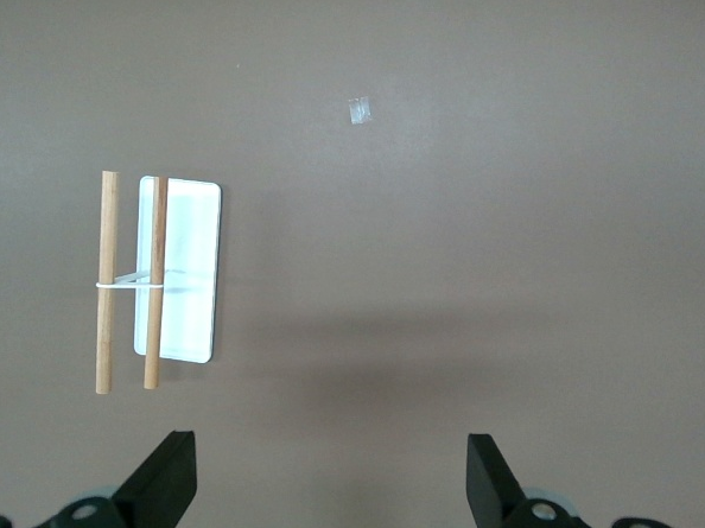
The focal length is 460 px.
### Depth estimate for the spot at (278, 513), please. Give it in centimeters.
Approx. 64.5 cm.

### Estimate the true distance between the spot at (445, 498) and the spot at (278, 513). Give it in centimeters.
Approx. 23.6 cm.

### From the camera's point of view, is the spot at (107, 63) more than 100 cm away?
Nope.

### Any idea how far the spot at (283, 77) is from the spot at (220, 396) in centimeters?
Approx. 42.9 cm.

